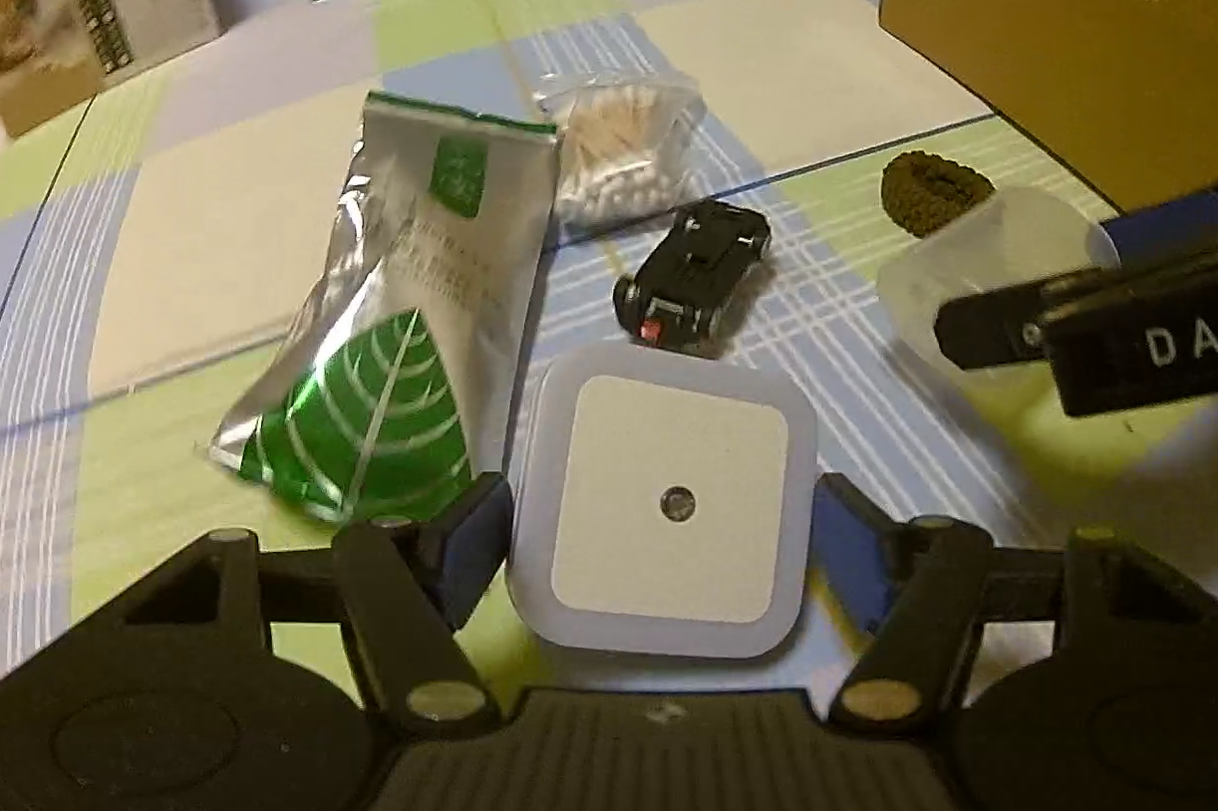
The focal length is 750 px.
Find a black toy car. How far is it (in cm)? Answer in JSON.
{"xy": [695, 279], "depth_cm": 23.5}
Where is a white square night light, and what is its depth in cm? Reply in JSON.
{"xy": [665, 498], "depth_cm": 14.4}
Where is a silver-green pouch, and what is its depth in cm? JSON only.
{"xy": [406, 324], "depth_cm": 19.9}
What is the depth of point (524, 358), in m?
0.240
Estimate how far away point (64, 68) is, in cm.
36.3
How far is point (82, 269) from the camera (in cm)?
27.3
